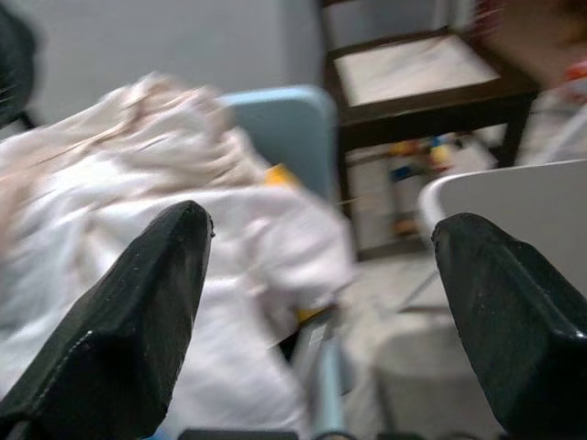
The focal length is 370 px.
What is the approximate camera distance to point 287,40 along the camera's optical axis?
108.1cm

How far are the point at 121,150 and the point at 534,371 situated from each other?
0.751ft

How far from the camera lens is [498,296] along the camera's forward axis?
0.072 meters

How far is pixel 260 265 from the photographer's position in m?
0.209

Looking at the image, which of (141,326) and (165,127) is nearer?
(141,326)

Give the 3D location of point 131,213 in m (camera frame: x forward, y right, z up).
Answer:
(0.186, -0.083, 0.002)

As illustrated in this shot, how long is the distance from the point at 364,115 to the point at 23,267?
0.677 metres

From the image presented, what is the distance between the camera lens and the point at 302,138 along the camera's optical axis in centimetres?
39.1

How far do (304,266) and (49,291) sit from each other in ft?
0.430

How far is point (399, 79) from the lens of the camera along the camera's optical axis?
825 millimetres

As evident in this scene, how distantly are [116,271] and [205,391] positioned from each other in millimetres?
118

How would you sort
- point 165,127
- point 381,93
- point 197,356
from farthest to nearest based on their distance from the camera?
point 381,93 > point 165,127 > point 197,356

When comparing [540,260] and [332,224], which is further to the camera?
[332,224]

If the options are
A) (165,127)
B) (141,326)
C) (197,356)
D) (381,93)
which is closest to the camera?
(141,326)

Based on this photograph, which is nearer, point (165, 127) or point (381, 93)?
point (165, 127)

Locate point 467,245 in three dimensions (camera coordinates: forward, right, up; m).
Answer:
(0.085, 0.040, -0.007)

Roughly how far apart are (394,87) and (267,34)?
0.465m

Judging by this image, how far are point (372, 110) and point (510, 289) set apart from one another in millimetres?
737

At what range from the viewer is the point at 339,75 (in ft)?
2.880

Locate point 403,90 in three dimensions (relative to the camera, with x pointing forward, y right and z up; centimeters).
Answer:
(79.3, 23.2, 27.3)

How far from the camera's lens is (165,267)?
0.070m

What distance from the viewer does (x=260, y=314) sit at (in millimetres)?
204

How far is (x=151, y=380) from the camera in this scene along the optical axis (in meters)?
0.066
